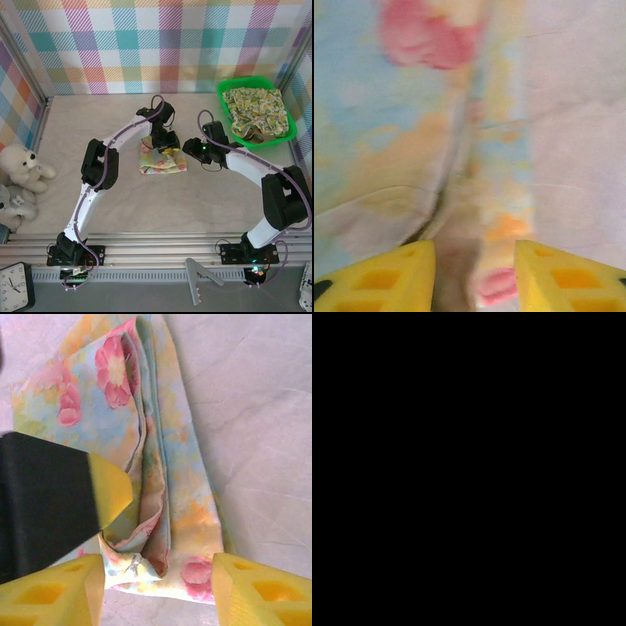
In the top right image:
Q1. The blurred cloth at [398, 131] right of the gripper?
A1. nope

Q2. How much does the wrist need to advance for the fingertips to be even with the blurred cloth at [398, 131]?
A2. 1.3 inches

